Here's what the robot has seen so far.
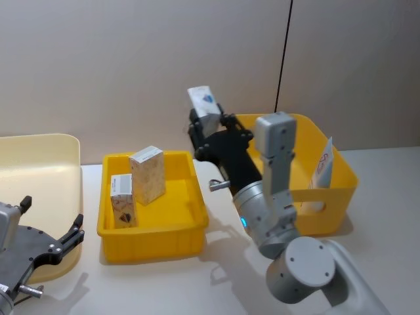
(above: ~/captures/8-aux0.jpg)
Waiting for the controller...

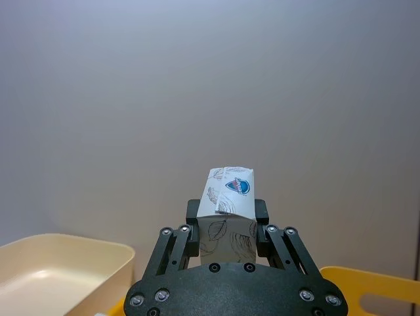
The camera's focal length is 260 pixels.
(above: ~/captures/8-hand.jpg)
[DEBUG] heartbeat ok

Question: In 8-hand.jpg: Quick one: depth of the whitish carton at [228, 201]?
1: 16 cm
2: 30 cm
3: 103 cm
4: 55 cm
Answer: 1

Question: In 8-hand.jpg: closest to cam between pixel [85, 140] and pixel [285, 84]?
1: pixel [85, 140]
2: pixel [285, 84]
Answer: 2

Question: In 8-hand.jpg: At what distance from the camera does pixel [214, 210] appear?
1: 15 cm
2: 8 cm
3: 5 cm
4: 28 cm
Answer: 1

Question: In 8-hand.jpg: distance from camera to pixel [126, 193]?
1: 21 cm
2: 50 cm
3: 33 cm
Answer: 2

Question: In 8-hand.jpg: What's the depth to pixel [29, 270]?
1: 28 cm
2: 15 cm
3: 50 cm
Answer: 3

